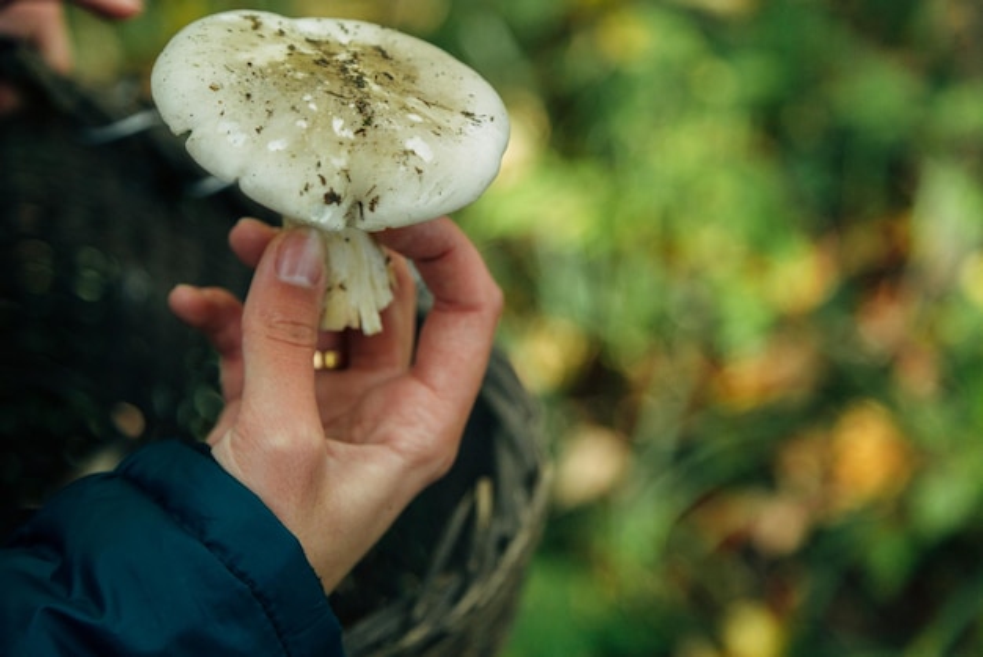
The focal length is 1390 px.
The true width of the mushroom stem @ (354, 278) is 1.9cm.
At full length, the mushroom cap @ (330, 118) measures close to 8.8cm.
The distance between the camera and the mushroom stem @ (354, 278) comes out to 39.0cm.
